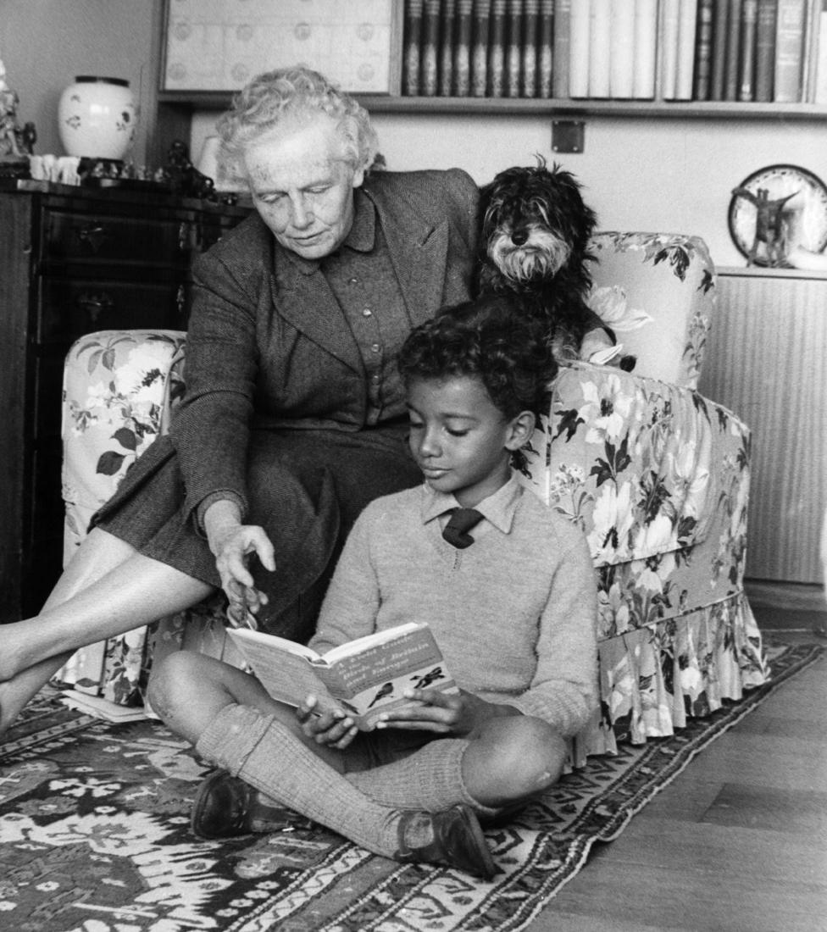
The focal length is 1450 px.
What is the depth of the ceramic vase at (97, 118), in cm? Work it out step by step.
Edges: (95, 76), (95, 159)
True span ≈ 18.6 cm
Apparent span = 159 − 76 = 83 px
Distance from the camera = focal length × true span ÷ apparent span = 1450 × 18.6 ÷ 83 = 324.9 cm
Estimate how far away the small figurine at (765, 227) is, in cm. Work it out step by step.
Edges: (762, 189), (762, 268)
True span ≈ 19.8 cm
Apparent span = 268 − 189 = 79 px
Distance from the camera = focal length × true span ÷ apparent span = 1450 × 19.8 ÷ 79 = 363.4 cm
